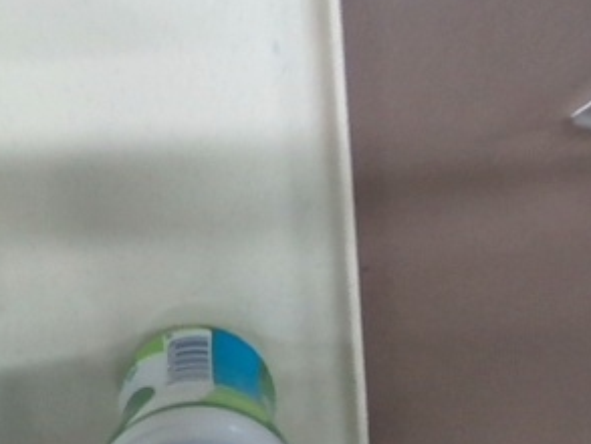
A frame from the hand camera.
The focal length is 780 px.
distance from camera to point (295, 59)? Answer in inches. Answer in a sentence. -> Point (295, 59) has a depth from the camera of 9.5 inches.
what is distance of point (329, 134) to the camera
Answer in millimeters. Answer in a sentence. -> The distance between the lens and point (329, 134) is 247 millimeters.
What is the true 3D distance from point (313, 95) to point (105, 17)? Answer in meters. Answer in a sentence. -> The distance separating point (313, 95) and point (105, 17) is roughly 0.068 meters.
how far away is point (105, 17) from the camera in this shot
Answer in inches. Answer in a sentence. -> Measured from the camera, point (105, 17) is 9.1 inches away.
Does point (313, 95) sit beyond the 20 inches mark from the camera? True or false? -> false
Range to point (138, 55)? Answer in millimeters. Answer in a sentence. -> The range from the camera to point (138, 55) is 234 millimeters.
